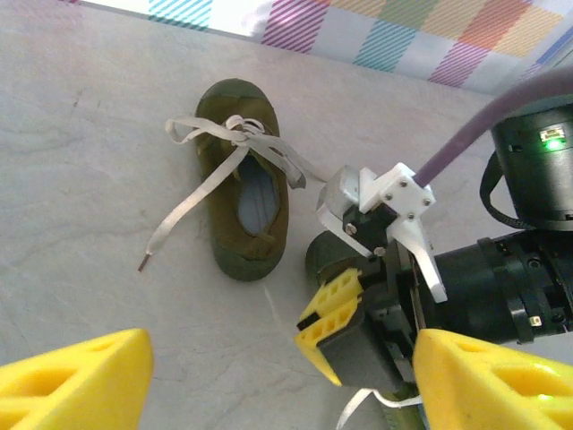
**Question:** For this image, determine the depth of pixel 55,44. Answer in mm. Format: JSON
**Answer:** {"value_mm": 424}

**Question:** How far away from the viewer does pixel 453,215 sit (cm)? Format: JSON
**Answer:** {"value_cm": 50.1}

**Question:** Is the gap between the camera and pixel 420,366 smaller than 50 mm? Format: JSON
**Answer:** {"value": false}

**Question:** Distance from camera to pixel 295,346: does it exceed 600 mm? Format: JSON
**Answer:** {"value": false}

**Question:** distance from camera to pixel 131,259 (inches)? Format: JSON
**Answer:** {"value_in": 12.6}

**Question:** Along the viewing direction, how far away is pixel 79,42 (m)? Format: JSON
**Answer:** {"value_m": 0.437}

